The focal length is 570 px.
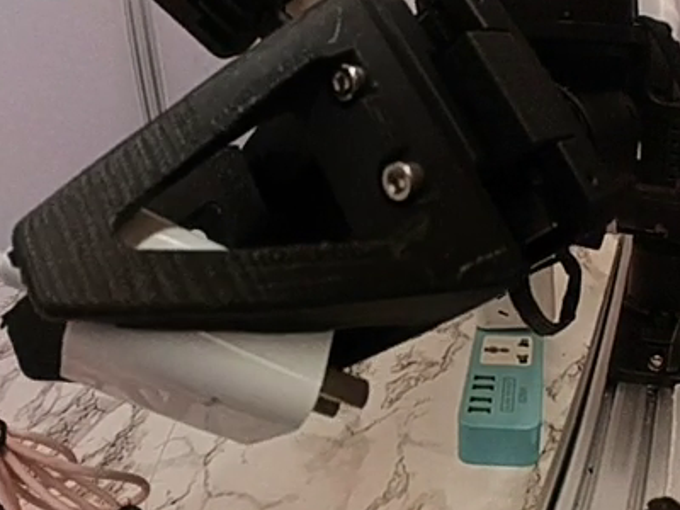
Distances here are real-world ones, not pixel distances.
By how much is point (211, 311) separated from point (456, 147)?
0.050 metres

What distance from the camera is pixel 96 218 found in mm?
84

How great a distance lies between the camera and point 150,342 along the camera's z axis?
0.085 meters

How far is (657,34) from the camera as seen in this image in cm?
20.9

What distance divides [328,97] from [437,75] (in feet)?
0.070

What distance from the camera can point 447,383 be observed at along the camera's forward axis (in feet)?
1.289

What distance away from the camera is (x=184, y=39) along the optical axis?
842 mm

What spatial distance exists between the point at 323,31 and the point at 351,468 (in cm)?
28.8

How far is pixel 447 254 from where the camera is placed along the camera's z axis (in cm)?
9.3

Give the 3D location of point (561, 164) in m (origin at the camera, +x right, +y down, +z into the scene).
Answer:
(0.041, -0.017, 0.100)

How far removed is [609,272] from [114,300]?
0.505 meters

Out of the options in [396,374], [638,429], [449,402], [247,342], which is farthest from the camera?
[396,374]

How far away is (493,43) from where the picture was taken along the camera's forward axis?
104 mm

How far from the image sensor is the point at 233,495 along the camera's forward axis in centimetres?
32.2

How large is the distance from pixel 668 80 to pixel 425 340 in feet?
0.942

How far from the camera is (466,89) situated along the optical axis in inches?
4.06

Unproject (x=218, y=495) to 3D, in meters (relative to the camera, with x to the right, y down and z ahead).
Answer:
(-0.075, 0.144, 0.322)

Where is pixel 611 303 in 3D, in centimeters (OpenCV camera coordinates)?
(23.1, 4.3, 45.3)

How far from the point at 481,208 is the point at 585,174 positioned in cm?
2.3

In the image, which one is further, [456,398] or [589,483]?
[456,398]

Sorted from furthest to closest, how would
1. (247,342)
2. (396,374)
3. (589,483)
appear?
(396,374)
(589,483)
(247,342)

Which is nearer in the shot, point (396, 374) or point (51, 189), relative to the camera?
point (396, 374)

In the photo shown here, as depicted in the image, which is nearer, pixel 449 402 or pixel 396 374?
pixel 449 402
